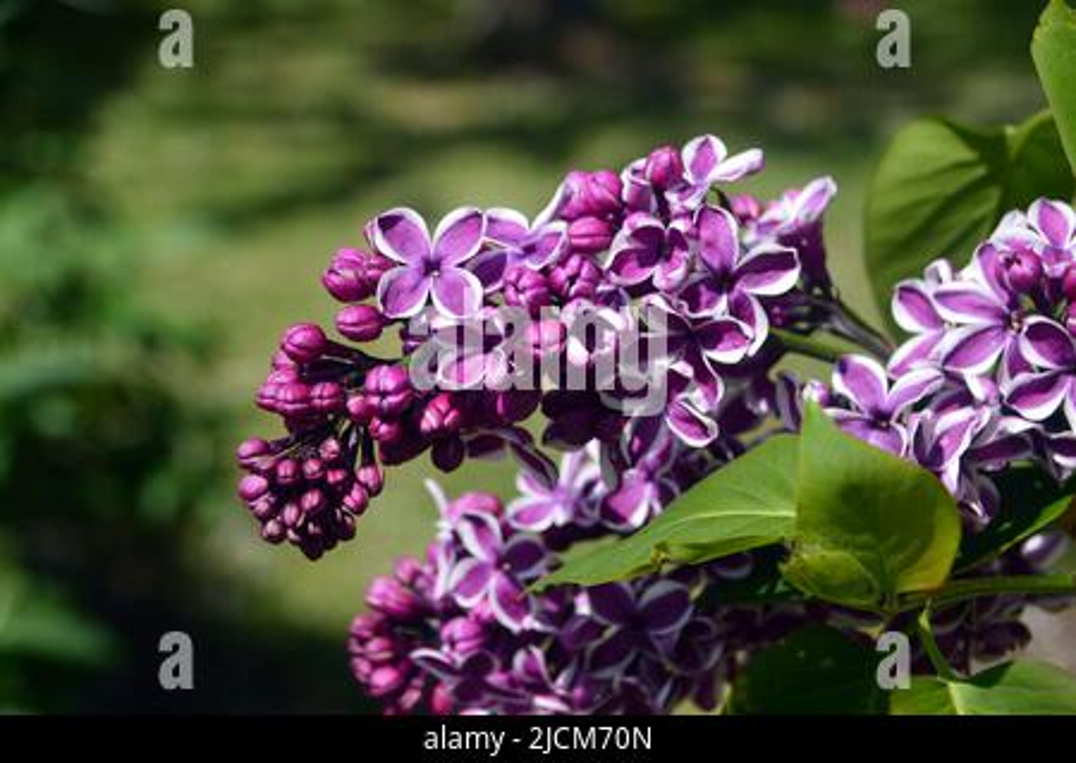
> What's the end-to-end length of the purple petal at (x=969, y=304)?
1.2 centimetres
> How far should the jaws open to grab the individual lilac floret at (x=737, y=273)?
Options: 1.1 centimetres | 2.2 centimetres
2.2 centimetres
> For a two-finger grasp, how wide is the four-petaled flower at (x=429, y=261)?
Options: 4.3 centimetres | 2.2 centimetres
2.2 centimetres
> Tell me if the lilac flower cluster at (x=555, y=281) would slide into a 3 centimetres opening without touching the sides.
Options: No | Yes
No
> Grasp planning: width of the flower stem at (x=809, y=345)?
0.3 centimetres
